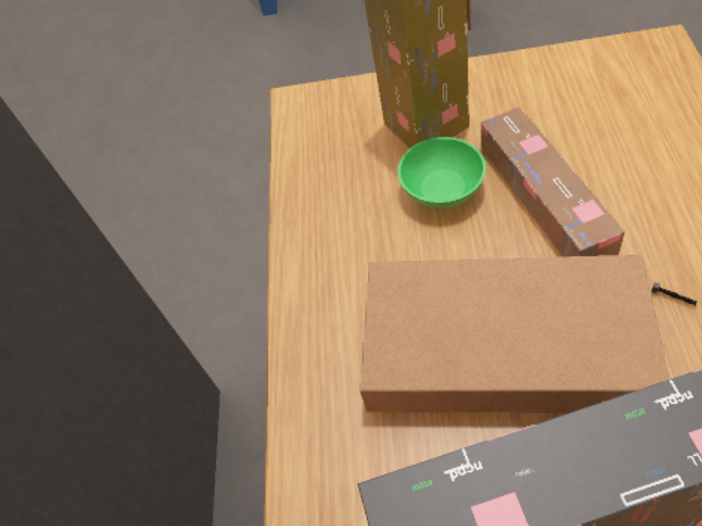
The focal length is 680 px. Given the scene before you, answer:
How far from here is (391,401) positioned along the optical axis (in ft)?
1.839

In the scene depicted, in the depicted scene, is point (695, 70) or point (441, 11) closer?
point (441, 11)

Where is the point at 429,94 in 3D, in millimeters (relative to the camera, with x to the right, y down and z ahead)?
(80, -171, 680)

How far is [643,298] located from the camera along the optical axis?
1.814 ft

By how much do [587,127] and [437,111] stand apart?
0.557 ft

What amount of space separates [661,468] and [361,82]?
0.586 meters

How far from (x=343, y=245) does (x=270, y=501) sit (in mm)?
254

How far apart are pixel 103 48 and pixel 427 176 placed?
2032 millimetres

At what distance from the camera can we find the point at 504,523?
365 millimetres

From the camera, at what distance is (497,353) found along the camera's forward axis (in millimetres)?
546

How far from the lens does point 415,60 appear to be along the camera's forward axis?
2.087ft

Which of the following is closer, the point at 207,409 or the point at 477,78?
the point at 477,78

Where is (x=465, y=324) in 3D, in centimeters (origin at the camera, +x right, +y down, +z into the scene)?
(9.6, 5.1, 56.6)

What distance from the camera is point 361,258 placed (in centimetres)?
67.5

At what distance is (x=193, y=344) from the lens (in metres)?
1.638

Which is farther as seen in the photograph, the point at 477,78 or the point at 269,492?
the point at 477,78

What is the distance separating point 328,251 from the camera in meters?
0.686
